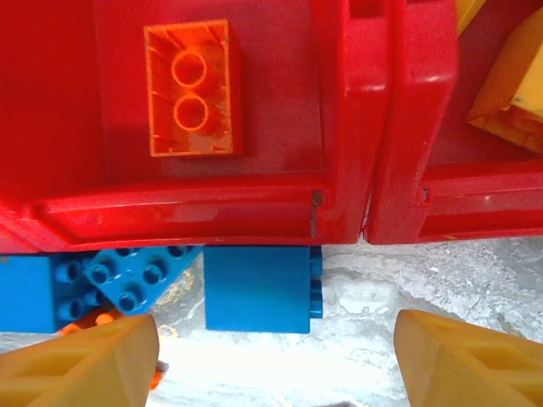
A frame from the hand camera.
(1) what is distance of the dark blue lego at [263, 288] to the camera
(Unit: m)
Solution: 0.118 meters.
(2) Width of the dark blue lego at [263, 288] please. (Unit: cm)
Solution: 3.1 centimeters.
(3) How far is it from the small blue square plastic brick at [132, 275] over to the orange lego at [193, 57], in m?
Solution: 0.090 meters.
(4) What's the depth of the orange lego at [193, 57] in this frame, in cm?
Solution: 12.4 centimeters.
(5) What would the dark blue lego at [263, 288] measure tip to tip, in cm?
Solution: 4.4 centimeters.
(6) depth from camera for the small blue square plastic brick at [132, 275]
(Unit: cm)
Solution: 13.6 centimeters.
